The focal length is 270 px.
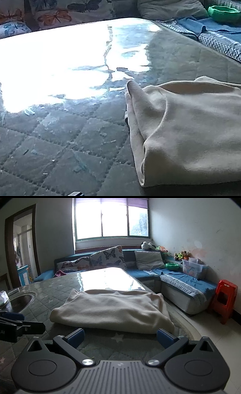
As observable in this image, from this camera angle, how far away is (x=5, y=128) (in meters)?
0.294

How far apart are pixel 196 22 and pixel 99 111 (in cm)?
172.8

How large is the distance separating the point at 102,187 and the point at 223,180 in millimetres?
104

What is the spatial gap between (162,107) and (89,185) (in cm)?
11.1

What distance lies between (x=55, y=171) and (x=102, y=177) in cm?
4.5

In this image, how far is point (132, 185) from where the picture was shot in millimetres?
225

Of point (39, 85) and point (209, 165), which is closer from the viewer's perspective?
point (209, 165)

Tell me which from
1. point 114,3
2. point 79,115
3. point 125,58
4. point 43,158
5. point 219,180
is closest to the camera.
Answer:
point 219,180

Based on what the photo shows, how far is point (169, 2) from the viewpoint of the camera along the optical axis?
212.7cm

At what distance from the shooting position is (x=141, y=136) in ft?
0.850

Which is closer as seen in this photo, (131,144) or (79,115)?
(131,144)

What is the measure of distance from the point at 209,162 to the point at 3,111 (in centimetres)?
25.5

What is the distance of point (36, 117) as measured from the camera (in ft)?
1.021

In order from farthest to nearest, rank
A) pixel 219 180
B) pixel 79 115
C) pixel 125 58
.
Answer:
pixel 125 58 → pixel 79 115 → pixel 219 180

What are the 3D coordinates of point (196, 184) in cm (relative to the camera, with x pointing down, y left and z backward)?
(7.2, -6.3, -21.3)

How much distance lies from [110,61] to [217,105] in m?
0.219

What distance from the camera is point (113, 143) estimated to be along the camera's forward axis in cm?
27.3

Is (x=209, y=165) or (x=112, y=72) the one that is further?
(x=112, y=72)

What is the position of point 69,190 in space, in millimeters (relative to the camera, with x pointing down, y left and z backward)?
(77, 46, -219)

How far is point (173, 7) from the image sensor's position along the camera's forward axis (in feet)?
6.832

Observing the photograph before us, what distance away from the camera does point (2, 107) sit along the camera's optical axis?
0.333 metres

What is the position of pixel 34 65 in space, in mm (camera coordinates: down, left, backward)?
(-56, 148, -447)

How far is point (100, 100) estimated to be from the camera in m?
0.344
